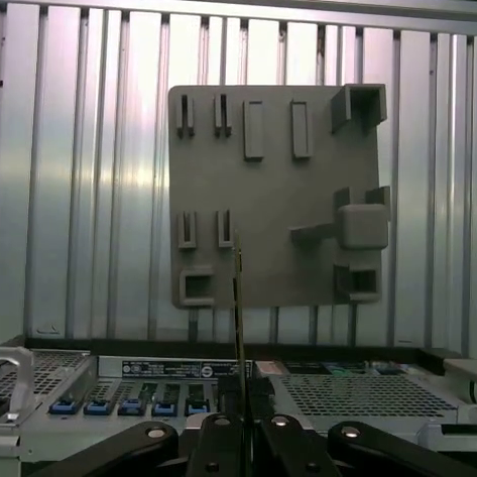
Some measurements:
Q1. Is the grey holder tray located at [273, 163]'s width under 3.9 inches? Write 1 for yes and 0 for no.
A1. 0

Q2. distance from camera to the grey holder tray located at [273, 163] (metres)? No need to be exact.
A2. 0.39 metres or so.

